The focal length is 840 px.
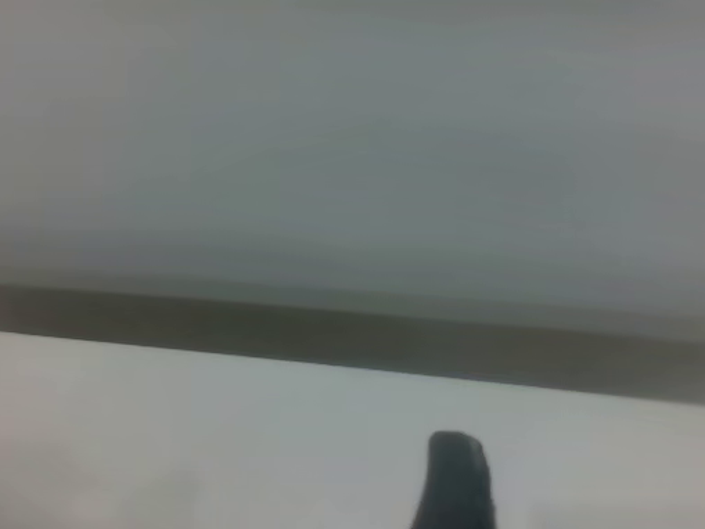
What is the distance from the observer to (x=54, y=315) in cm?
70.5

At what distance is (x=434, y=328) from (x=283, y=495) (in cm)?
18.3

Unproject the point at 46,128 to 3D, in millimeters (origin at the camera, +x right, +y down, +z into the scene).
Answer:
(-181, -81, 505)

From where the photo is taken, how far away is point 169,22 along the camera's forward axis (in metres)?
0.42

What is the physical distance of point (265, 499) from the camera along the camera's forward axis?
514 millimetres

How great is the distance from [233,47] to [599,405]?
30.4cm

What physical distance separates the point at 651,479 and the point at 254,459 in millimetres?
239

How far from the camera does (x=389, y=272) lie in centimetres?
58.0

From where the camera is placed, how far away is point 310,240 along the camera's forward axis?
1.845 feet

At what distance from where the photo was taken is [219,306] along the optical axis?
655mm

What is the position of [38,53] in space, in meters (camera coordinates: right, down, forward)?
(-0.166, -0.112, 0.451)

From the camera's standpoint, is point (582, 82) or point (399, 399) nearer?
point (582, 82)

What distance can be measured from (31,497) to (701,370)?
0.47m

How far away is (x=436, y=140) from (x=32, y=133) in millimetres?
243

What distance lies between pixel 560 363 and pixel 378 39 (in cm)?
33.4

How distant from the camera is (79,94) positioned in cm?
47.4

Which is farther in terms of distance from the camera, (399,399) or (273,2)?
(399,399)

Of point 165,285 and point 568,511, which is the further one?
point 165,285

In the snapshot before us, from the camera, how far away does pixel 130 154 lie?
0.51 metres

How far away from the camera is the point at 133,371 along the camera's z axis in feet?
1.83

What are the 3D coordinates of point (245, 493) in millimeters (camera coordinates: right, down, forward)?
(-65, 140, 516)
